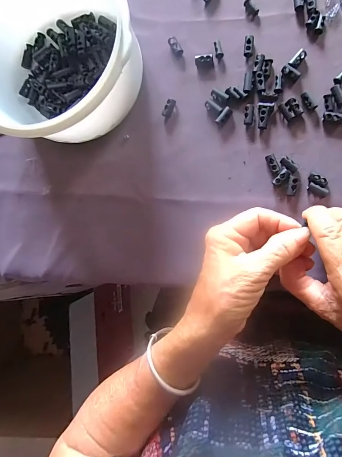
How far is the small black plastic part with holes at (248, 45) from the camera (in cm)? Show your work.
Endpoints: (248, 35), (248, 58)
True span ≈ 2.3 cm
Span in pixels = 58 − 35 = 23 px
Focal length ≈ 280 px
Distance from the camera = focal length × true span ÷ span in pixels = 280 × 2.3 ÷ 23 = 28.0 cm
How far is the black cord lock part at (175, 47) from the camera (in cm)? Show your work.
Endpoints: (169, 37), (181, 57)
True span ≈ 2.3 cm
Span in pixels = √((181 − 169)² + (57 − 37)²) = 23 px
Distance from the camera = focal length × true span ÷ span in pixels = 280 × 2.3 ÷ 23 = 28.0 cm
